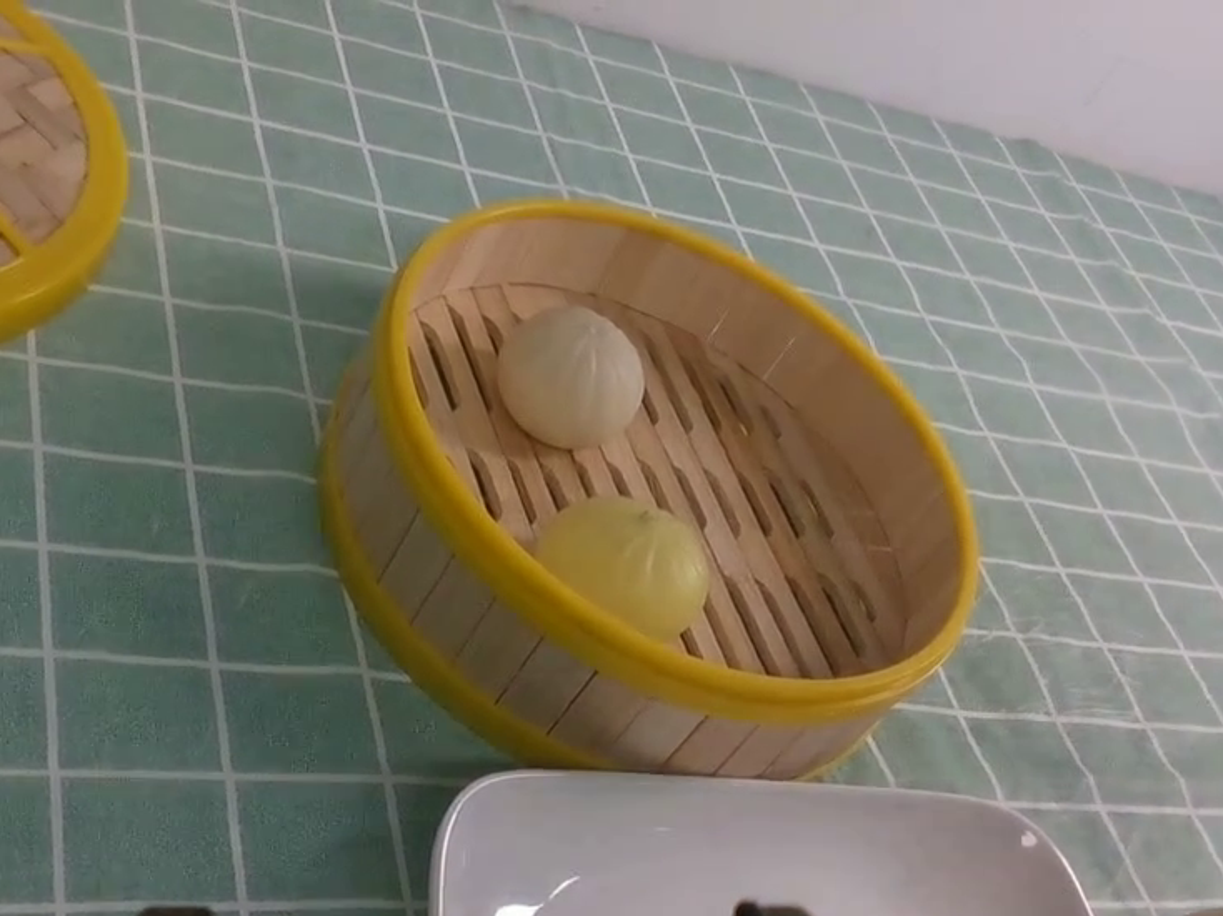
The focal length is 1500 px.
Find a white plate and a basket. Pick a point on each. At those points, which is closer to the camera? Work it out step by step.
White plate: at (599, 868), depth ≈ 44.7 cm
Basket: at (783, 447), depth ≈ 58.4 cm
Compare the depths: 44.7 < 58.4
Answer: white plate
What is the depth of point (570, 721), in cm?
45.4
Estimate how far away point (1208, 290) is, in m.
0.89
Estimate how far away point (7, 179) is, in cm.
51.2
